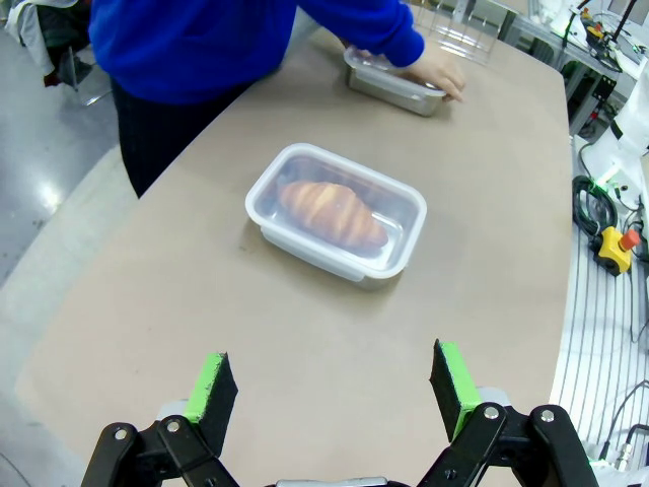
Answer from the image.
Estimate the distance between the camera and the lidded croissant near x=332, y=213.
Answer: Roughly 16.9 inches.
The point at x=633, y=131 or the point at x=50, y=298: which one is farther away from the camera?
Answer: The point at x=50, y=298 is deeper.
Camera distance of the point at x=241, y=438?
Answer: Close to 13.0 inches.
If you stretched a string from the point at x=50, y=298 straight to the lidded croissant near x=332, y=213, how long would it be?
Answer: Approximately 57.4 inches.
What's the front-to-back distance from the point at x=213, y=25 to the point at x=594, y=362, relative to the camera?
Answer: 4.4 inches more distance.
